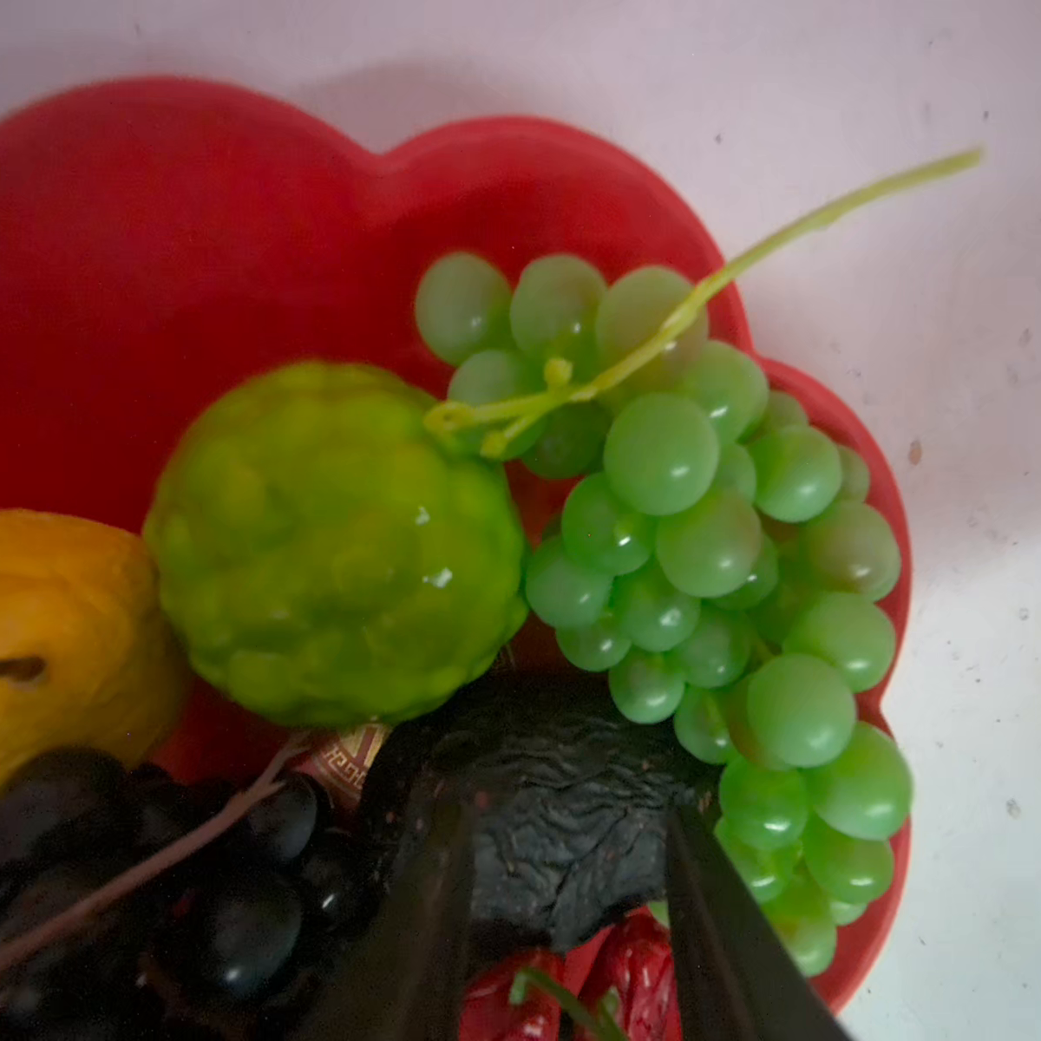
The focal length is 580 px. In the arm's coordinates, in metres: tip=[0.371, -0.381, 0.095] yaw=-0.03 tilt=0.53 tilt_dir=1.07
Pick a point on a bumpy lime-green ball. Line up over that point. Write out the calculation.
Bumpy lime-green ball: at (334, 540)
Going straight down, the gripper lands at: (527, 773)
Gap right in the picture ~ -0.035 m
Gap up in the picture ~ 0.047 m
Picture right, in the arm's axes = (cos(yaw), sin(yaw)) = (cos(-0.03), sin(-0.03)) = (1.000, -0.030)
Picture up, in the arm's axes = (-sin(yaw), cos(yaw)) = (0.030, 1.000)
Move = gap right * picture right + gap up * picture up = -0.035 * (1.000, -0.030) + 0.047 * (0.030, 1.000) = (-0.034, 0.048) m
Target = tip + move = (0.371, -0.381) + (-0.034, 0.048) = (0.337, -0.333) m
Length of the move = sqrt((-0.034)**2 + 0.048**2) = 0.059 m
Lined up already (within 0.02 m)? 0.059 >= 0.02, so no
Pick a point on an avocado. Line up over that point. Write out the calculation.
Avocado: at (572, 778)
Going straight down, the gripper lands at: (527, 773)
Gap right in the picture ~ 0.010 m
Gap up in the picture ~ -0.003 m
Picture right, in the arm's axes = (cos(yaw), sin(yaw)) = (cos(-0.03), sin(-0.03)) = (1.000, -0.030)
Picture up, in the arm's axes = (-sin(yaw), cos(yaw)) = (0.030, 1.000)
Move = gap right * picture right + gap up * picture up = 0.010 * (1.000, -0.030) + (-0.003) * (0.030, 1.000) = (0.010, -0.003) m
Target = tip + move = (0.371, -0.381) + (0.010, -0.003) = (0.381, -0.384) m
Length of the move = sqrt(0.010**2 + (-0.003)**2) = 0.010 m
Lined up already (within 0.02 m)? 0.010 < 0.02, so yes
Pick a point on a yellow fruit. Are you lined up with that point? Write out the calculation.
Yellow fruit: at (4, 648)
Going straight down, the gripper lands at: (527, 773)
Gap right in the picture ~ -0.084 m
Gap up in the picture ~ 0.031 m
Picture right, in the arm's axes = (cos(yaw), sin(yaw)) = (cos(-0.03), sin(-0.03)) = (1.000, -0.030)
Picture up, in the arm's axes = (-sin(yaw), cos(yaw)) = (0.030, 1.000)
Move = gap right * picture right + gap up * picture up = -0.084 * (1.000, -0.030) + 0.031 * (0.030, 1.000) = (-0.083, 0.034) m
Target = tip + move = (0.371, -0.381) + (-0.083, 0.034) = (0.288, -0.347) m
Length of the move = sqrt((-0.083)**2 + 0.034**2) = 0.090 m
Lined up (within 0.02 m)? 0.090 >= 0.02, so no
